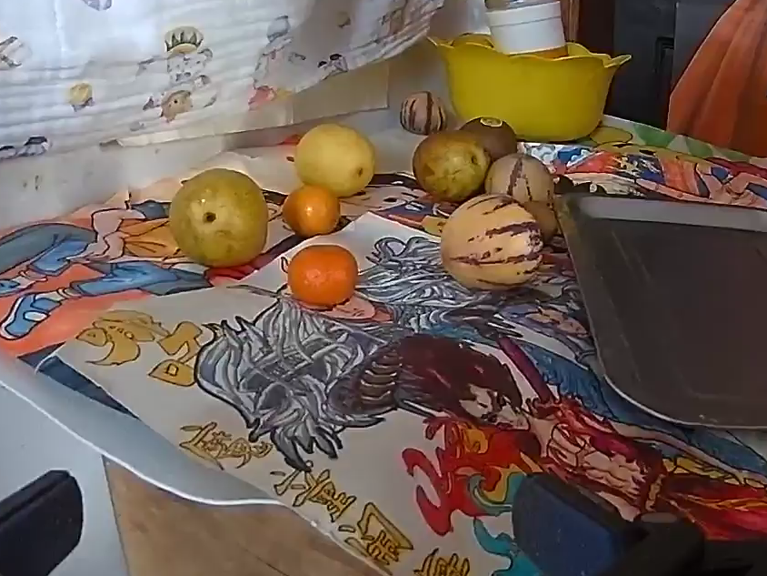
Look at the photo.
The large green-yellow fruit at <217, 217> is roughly 5.3 centimeters across.
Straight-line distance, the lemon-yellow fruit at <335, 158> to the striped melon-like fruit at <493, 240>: 17.7 centimeters.
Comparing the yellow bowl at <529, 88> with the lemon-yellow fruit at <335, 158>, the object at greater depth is the yellow bowl.
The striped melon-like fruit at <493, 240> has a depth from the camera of 32.0 centimeters.
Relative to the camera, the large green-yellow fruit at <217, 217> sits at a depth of 33.7 centimeters.
